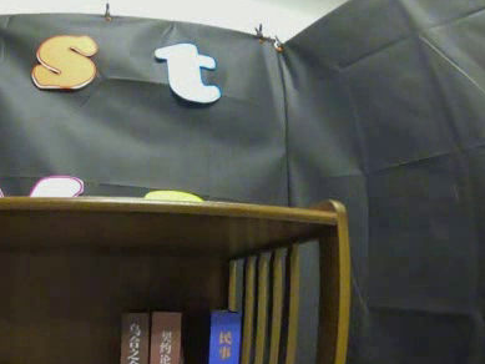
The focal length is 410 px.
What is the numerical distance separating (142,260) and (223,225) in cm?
30.0

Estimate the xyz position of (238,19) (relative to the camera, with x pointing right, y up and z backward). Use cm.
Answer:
(5.6, 71.5, -145.8)

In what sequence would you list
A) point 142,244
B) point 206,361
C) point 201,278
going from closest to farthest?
point 206,361 < point 142,244 < point 201,278

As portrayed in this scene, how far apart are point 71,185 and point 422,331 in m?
0.92

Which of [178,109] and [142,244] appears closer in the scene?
[142,244]

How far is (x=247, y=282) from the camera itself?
1.914ft

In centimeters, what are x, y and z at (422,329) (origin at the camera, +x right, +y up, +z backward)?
(43.1, -31.4, -80.1)

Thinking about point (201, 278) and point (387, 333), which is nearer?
point (201, 278)

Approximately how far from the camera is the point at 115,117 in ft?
3.53

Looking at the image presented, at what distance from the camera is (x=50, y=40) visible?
3.656ft

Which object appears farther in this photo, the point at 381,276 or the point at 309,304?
the point at 309,304

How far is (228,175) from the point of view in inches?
45.21

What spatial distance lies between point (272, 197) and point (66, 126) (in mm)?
602

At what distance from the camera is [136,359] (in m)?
0.45

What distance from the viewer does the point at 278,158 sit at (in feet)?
4.08

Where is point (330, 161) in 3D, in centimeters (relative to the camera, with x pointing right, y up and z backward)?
(26.0, 8.1, -118.0)

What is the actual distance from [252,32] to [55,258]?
1221mm

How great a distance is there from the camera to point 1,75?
1007mm

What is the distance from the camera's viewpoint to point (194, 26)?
1.35m

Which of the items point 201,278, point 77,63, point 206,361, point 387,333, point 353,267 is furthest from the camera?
point 77,63

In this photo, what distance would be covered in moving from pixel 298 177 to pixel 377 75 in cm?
44.3

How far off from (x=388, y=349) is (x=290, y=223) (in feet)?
2.18

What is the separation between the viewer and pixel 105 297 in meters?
0.60
